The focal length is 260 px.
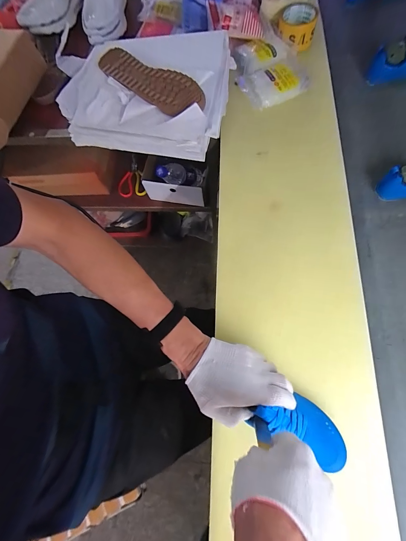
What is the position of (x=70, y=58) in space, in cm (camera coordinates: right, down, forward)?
(-35.1, -56.3, 68.2)

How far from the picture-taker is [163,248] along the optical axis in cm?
121.3

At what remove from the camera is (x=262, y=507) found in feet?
0.593

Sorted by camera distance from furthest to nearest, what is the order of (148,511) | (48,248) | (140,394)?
(148,511), (140,394), (48,248)

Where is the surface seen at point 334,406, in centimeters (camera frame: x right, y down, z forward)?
(23.6, 24.3, 46.1)

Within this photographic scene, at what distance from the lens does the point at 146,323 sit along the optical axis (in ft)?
1.161

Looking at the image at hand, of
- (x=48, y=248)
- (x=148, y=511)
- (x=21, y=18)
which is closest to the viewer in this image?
(x=48, y=248)

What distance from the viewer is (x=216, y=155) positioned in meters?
0.625

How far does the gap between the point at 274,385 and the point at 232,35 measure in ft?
2.634

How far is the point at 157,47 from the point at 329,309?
77.1 cm

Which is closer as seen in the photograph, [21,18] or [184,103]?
[184,103]

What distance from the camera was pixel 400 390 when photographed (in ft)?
1.534

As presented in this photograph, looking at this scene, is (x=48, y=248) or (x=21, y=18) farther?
(x=21, y=18)

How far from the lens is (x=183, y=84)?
22.26 inches

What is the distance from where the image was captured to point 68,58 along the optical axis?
684mm

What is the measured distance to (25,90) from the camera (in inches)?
25.79

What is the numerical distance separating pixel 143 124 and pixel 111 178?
34.7 cm

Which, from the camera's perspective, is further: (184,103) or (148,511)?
(148,511)

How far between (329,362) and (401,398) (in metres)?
0.128

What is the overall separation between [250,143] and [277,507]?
604 millimetres

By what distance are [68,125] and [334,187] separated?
2.144 feet

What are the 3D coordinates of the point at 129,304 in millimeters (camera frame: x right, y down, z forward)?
(-100, 46, 348)

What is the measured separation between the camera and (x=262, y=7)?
68.0 centimetres
